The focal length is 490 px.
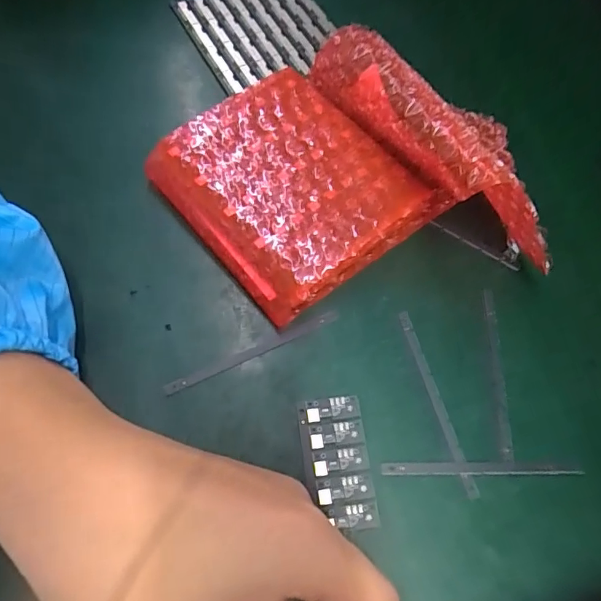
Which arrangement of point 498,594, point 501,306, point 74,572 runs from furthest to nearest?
point 501,306
point 498,594
point 74,572

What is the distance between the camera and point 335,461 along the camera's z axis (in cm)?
22.6

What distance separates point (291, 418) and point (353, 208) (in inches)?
4.42

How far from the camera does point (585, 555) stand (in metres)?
0.219

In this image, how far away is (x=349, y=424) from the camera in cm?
23.3

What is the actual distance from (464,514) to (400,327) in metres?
0.093

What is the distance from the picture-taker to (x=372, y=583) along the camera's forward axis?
0.555 feet

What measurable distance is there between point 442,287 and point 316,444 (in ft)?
0.359

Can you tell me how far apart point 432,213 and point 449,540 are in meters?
0.171

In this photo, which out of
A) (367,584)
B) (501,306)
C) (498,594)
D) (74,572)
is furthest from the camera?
(501,306)

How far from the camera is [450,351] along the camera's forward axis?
254mm

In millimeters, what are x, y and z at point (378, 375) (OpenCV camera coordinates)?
(39, 38, 247)

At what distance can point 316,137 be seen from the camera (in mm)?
276

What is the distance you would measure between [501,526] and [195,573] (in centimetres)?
14.4

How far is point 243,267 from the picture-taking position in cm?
25.5

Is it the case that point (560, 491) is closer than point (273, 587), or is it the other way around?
point (273, 587)

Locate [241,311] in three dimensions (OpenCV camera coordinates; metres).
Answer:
(-0.031, 0.006, 0.255)

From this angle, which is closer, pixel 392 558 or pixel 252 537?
pixel 252 537

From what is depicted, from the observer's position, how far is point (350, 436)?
0.231 metres

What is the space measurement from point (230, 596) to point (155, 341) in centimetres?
12.9

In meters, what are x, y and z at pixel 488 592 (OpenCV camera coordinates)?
(0.080, 0.125, 0.210)

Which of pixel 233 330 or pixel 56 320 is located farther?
pixel 233 330

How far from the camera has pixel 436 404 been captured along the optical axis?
24.1cm
